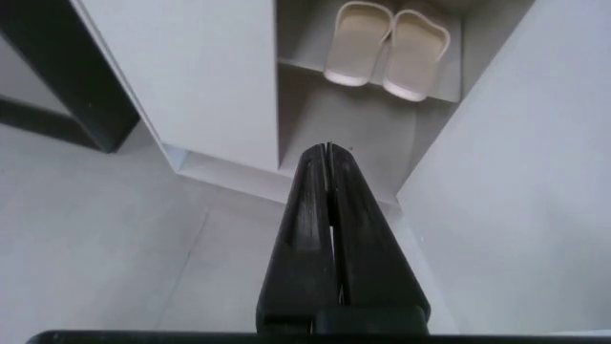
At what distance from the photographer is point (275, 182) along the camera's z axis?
80.7 centimetres

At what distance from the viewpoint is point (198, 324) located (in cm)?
66.3

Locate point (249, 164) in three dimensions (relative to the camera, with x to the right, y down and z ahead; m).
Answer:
(-0.128, -0.015, 0.740)

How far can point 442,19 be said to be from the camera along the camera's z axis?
0.537 meters

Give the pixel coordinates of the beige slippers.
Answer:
(414, 57)

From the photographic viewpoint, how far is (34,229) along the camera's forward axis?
0.736 m

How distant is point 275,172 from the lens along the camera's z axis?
0.753 meters

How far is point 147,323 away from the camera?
650 millimetres

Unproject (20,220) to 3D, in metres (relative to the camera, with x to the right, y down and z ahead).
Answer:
(-0.684, 0.118, 0.749)

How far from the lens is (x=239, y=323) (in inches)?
26.25

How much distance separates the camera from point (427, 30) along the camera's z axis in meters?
0.531
